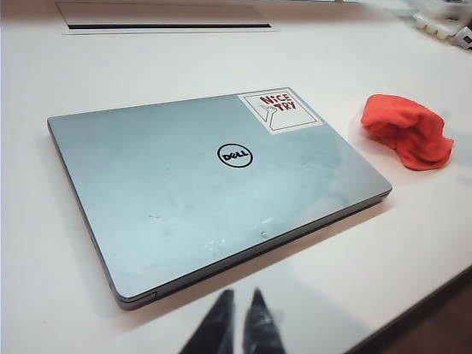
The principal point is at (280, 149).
Write the position of the orange-red rag relative to the camera as x, y, z, in millimetres, using the axes x right, y down, z forward.
Answer:
(181, -30, 553)
Give the position of the dark oval logo in the camera frame (x right, y down, z forward), in millimetres.
Answer:
(-52, 6, 442)
Estimate the camera-relative 3D coordinates of the silver-grey laptop. Units: millimetres. Axes: x right, y down, z forward.
Answer:
(-65, 51, 383)
